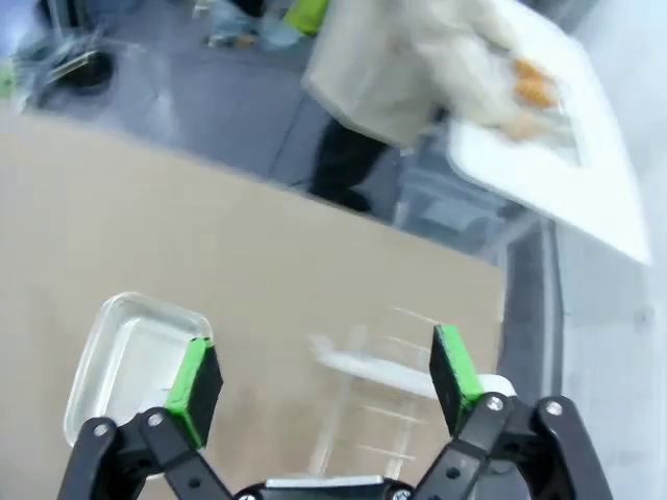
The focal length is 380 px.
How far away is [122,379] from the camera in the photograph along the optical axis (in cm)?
38.1

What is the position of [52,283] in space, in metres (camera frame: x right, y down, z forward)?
(-0.367, 0.035, 0.401)

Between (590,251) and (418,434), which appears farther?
(590,251)

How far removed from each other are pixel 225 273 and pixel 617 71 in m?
2.244

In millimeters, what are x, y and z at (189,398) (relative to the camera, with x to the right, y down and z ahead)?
(-41, 41, 99)

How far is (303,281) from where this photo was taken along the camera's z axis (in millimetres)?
484

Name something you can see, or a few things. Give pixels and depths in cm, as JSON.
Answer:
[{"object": "bread", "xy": [530, 81], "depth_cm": 83.7}, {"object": "white side table", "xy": [542, 147], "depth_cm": 74.4}]

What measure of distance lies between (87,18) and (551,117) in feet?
7.551

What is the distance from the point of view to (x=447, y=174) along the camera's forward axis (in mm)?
1699

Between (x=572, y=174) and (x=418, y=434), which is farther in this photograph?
(x=572, y=174)

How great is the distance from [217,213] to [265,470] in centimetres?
33.3

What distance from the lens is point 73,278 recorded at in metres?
0.412

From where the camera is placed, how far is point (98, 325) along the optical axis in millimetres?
384

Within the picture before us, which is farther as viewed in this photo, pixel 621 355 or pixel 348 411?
pixel 621 355

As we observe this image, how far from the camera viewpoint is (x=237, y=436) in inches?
15.32

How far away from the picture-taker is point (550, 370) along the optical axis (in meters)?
1.502

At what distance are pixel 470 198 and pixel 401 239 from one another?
1276 millimetres

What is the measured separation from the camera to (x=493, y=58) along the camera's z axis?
0.863 meters
